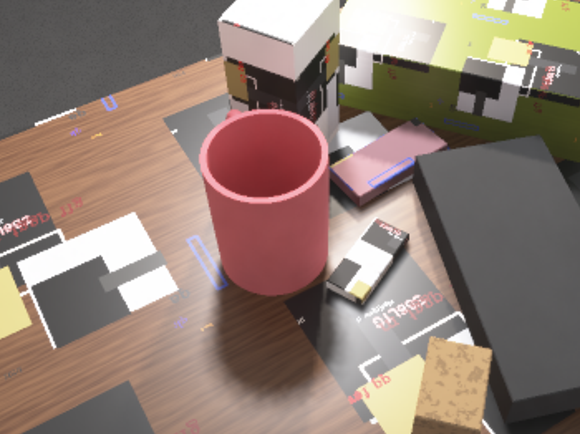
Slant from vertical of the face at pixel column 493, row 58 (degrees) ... 90
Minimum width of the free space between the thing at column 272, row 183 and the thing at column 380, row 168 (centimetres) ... 3
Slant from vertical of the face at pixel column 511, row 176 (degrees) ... 90
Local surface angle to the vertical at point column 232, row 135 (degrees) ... 1
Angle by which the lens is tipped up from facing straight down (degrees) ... 39
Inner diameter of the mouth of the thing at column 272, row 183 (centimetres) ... 7
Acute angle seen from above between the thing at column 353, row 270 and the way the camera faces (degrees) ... 38
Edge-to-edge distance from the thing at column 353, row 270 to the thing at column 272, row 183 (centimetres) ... 1
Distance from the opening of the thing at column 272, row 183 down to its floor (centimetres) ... 9
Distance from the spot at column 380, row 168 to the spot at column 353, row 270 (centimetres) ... 9
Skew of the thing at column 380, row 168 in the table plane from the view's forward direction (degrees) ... 58
